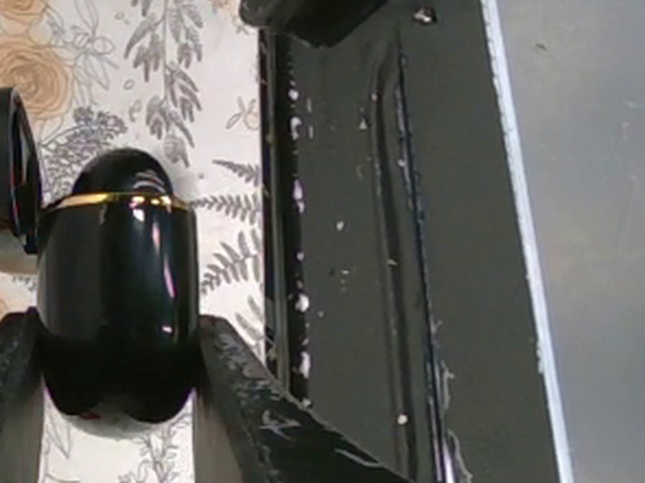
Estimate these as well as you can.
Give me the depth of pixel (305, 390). Pixel (305, 390) lies at roughly 378 millimeters from the camera.
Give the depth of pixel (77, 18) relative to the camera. Pixel (77, 18) has a depth from the camera of 387 millimeters.
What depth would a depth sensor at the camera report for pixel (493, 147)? Measured from the camera, pixel (493, 147) is 483 millimeters away.
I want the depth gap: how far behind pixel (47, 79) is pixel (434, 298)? Taking pixel (47, 79) as the reference, pixel (434, 298) is farther away by 59 millimeters.
